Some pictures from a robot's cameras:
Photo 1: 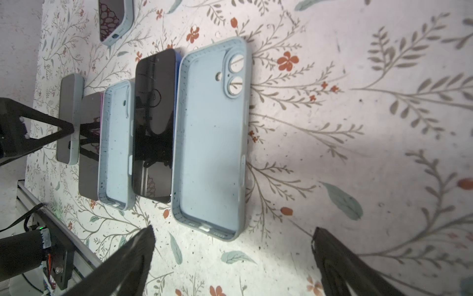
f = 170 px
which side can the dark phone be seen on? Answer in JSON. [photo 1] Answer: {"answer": "left"}
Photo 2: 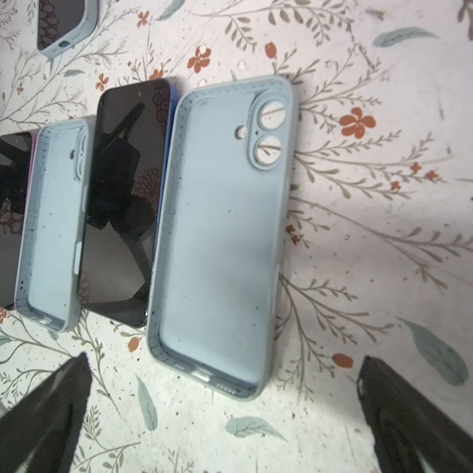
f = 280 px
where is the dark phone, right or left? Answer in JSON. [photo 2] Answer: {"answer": "left"}
